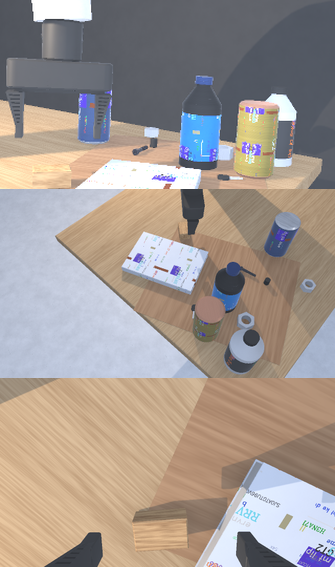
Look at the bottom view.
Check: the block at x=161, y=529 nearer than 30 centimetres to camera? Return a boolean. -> True
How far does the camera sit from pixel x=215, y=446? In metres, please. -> 0.200
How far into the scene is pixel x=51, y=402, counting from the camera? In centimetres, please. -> 19.3
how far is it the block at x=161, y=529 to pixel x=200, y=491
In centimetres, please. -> 5.5
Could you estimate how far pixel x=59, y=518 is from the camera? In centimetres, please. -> 21.9
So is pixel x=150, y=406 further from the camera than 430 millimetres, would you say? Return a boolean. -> False
